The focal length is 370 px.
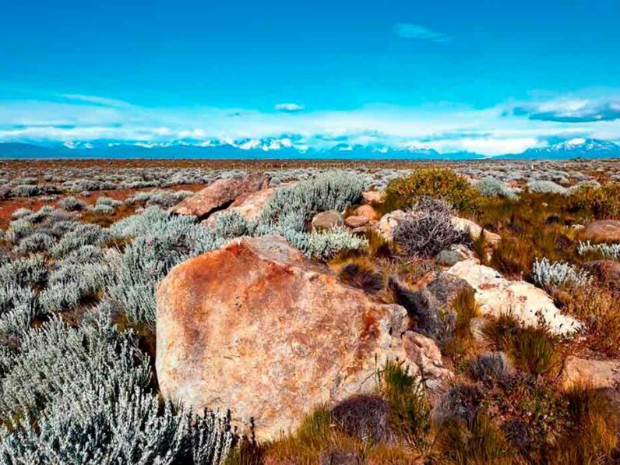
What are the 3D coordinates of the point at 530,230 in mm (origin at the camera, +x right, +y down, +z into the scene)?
(4952, -51, 8524)

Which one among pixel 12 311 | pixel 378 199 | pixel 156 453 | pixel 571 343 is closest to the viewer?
pixel 156 453

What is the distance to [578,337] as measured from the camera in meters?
3.95

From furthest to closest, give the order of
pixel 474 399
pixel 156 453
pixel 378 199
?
1. pixel 378 199
2. pixel 474 399
3. pixel 156 453

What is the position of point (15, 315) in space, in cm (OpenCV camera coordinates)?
(-399, 112, 492)

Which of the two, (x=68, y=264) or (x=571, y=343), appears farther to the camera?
(x=68, y=264)

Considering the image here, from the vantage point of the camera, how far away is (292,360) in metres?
3.44

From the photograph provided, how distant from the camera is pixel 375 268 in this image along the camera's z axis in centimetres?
602

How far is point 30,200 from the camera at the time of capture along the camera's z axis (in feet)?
70.7

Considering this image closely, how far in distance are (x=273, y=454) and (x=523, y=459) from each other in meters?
1.87

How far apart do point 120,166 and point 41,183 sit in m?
41.2

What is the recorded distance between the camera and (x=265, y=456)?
10.1 ft

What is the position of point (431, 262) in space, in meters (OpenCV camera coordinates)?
(2.05, 0.50, 6.33)

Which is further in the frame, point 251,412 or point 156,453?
point 251,412

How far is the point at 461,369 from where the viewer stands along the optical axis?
3.70 m

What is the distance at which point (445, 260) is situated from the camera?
6.37m

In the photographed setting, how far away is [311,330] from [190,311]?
1233 millimetres

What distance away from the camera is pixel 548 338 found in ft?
12.7

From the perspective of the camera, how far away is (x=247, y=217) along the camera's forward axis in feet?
35.4

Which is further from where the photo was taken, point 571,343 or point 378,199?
point 378,199

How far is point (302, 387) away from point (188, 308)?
53.7 inches

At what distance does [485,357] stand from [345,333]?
1.41 metres

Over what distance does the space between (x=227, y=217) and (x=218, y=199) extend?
5000mm
